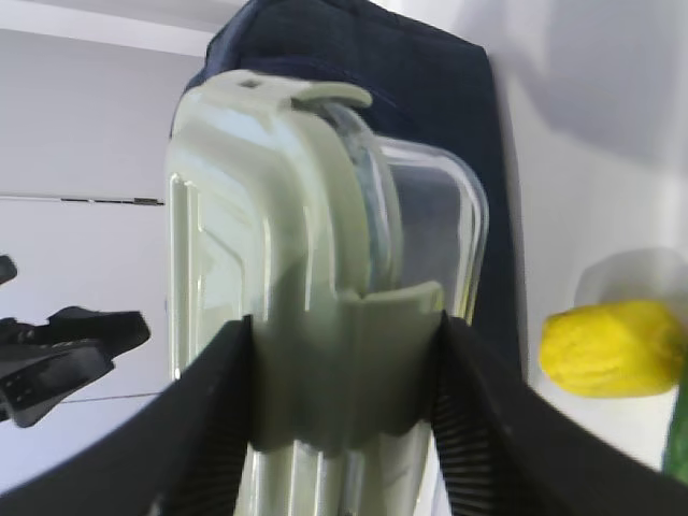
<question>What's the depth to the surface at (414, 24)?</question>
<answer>31.4 centimetres.</answer>
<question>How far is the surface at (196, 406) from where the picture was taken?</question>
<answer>8.1 centimetres.</answer>
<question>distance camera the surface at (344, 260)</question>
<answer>8.9 centimetres.</answer>
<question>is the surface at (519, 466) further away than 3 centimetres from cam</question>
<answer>Yes.</answer>
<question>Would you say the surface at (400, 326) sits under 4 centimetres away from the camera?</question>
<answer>No.</answer>
